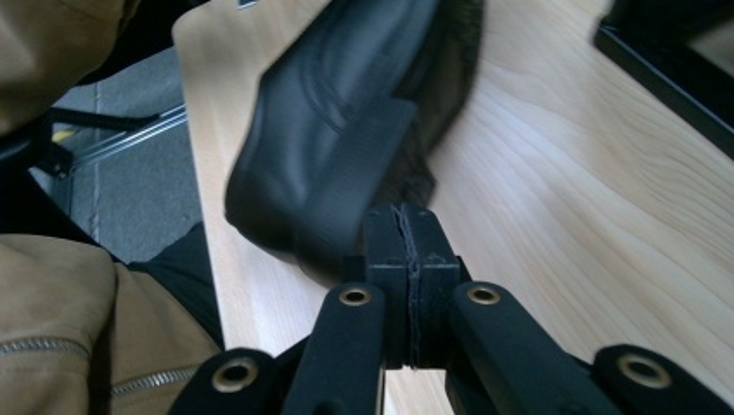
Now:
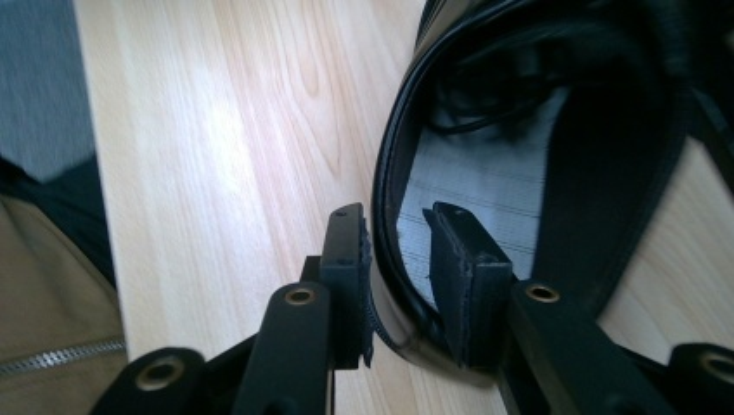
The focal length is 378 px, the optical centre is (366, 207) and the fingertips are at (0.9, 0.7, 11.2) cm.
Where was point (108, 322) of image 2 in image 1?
[204, 351]
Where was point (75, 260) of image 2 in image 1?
[177, 306]
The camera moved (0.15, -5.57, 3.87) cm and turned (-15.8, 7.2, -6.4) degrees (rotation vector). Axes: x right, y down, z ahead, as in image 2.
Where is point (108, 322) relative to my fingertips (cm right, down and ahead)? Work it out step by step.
In image 1: (204, 351)
Lens distortion: small
With the camera's turn undone = (204, 351) rotated by (15.8, -7.2, 6.4) degrees = (146, 225)
Parallax in y = 225 − 322 = -97 px
Pixels from centre = 225 − 207 = 18 px
Depth = (focal length × move down − pixels from centre × move ahead) ÷ parallax = (378 × (-5.57) − 18 × 3.87) ÷ (-97) = (-2105.46 − 69.66) ÷ (-97) = -2175.12 ÷ (-97) = 22.4 cm
Right of the camera ≈ -15.5 cm
Down from the camera ≈ 7.0 cm
From the fingertips = (right, down, depth) − fingertips = (-15.5, 7.0, 22.4) − (0.9, 0.7, 11.2) = (-16.4, 6.3, 11.2) cm
Between the fingers? no
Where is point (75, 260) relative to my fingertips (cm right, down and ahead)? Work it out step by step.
In image 1: (177, 306)
Lens distortion: small
With the camera's turn undone = (177, 306) rotated by (15.8, -7.2, 6.4) degrees = (115, 178)
Parallax in y = 178 − 260 = -82 px
Pixels from centre = 178 − 207 = -29 px
Depth = (focal length × move down − pixels from centre × move ahead) ÷ parallax = (378 × (-5.57) − (-29) × 3.87) ÷ (-82) = (-2105.46 − (-112.23)) ÷ (-82) = -1993.23 ÷ (-82) = 24.3 cm
Right of the camera ≈ -18.9 cm
Down from the camera ≈ 3.5 cm
From the fingertips = (right, down, depth) − fingertips = (-18.9, 3.5, 24.3) − (0.9, 0.7, 11.2) = (-19.8, 2.8, 13.1) cm
Between the fingers? no
